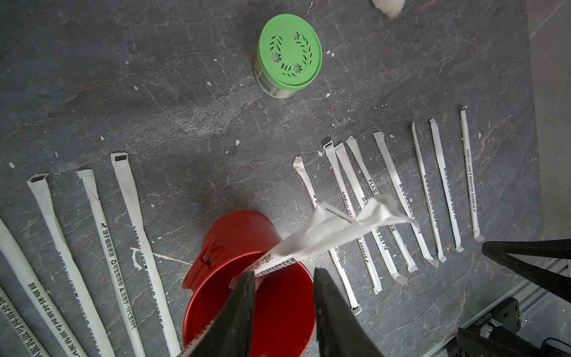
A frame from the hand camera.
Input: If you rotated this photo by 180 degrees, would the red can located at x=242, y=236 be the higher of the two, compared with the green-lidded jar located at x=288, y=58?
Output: yes
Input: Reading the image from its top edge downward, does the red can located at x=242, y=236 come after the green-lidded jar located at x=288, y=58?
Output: yes
